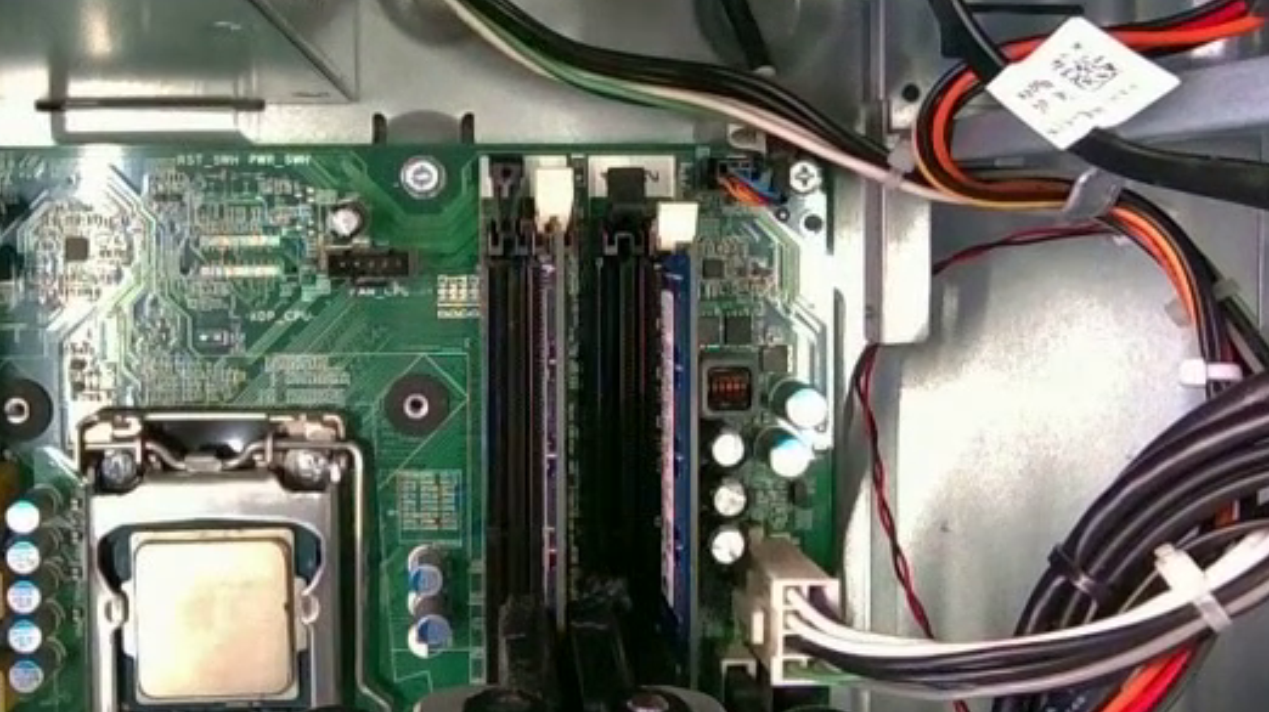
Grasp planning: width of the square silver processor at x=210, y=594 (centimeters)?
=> I'd estimate 3.0 centimeters.
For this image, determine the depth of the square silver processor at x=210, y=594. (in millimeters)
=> About 178 millimeters from the camera.
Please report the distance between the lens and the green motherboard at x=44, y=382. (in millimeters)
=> Roughly 181 millimeters from the viewpoint.
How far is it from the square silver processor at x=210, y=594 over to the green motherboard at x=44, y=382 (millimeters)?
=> Somewhere around 50 millimeters.
